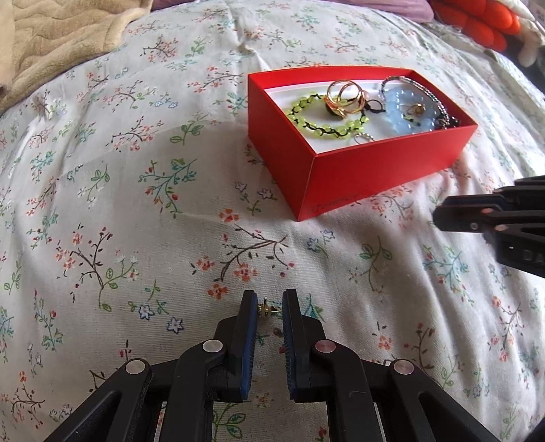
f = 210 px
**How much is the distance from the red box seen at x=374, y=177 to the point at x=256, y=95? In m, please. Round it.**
0.10 m.

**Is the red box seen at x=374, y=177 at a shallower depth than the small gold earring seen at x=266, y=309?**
Nope.

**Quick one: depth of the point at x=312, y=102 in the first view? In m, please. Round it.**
0.17 m.

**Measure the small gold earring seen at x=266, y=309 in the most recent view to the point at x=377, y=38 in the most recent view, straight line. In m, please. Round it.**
0.47 m.

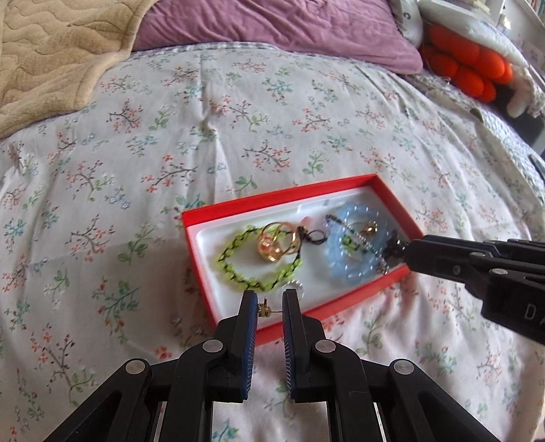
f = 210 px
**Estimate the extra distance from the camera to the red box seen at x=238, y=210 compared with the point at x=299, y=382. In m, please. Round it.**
0.12 m.

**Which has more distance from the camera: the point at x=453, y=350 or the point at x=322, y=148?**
The point at x=322, y=148.

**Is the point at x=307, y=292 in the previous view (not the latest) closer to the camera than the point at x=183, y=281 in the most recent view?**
Yep.

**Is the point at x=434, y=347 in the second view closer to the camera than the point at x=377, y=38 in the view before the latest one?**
Yep.

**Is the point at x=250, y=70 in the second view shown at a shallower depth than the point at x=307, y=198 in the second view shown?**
Nope.

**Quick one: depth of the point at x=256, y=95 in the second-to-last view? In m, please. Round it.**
0.15 m.

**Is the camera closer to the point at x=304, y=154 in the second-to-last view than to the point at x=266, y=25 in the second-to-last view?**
Yep.

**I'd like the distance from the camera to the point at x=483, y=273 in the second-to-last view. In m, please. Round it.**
0.15 m.

